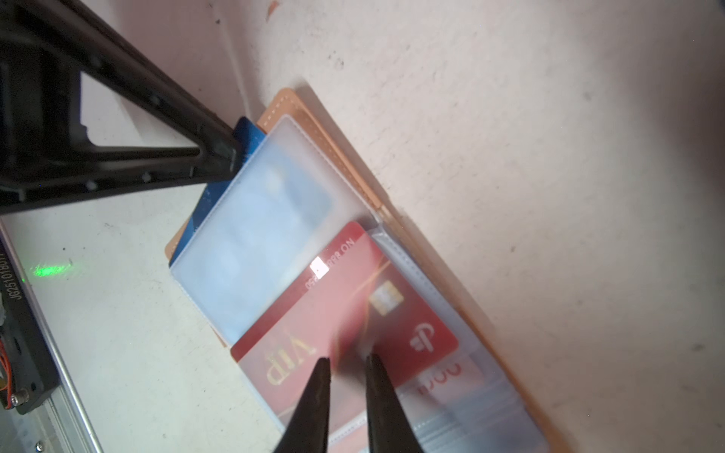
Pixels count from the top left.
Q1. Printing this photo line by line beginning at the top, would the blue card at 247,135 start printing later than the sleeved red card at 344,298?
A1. No.

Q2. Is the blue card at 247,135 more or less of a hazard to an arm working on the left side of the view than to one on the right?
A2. More.

